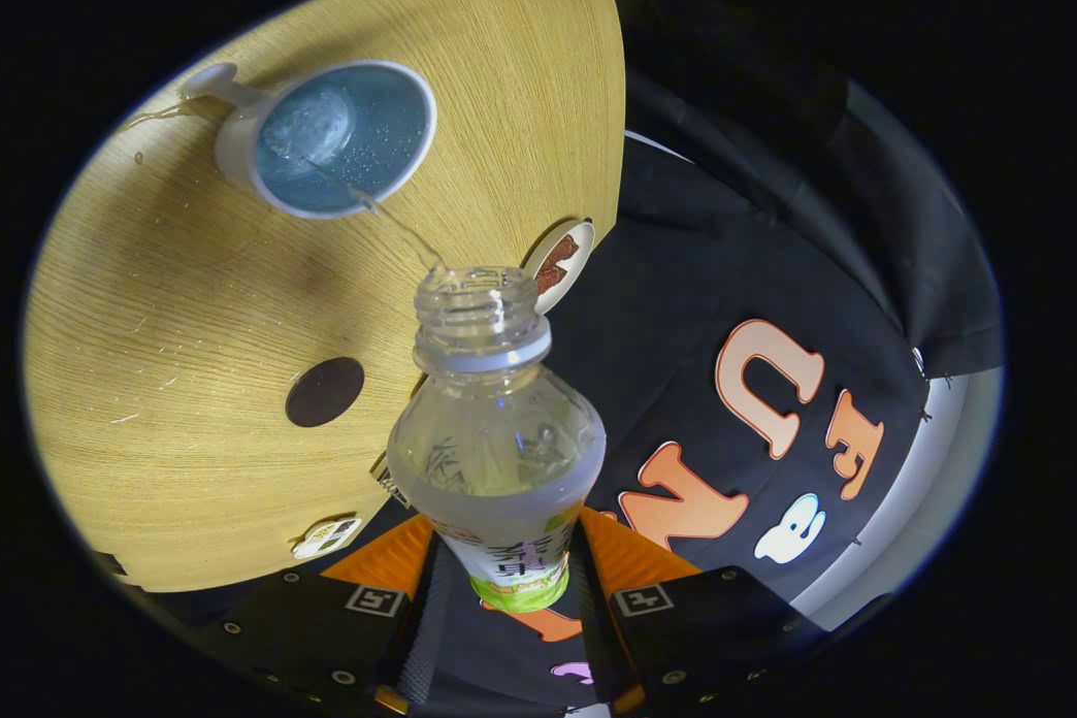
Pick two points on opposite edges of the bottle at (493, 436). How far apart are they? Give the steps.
Physical size ≈ 5.9 cm
Edge pixels: (398, 418), (603, 458)
Size in pixels = sqrt((603 - 398)^2 + (458 - 418)^2) = 209 px
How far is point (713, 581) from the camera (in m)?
0.064
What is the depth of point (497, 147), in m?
0.293
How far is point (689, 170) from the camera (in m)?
0.761
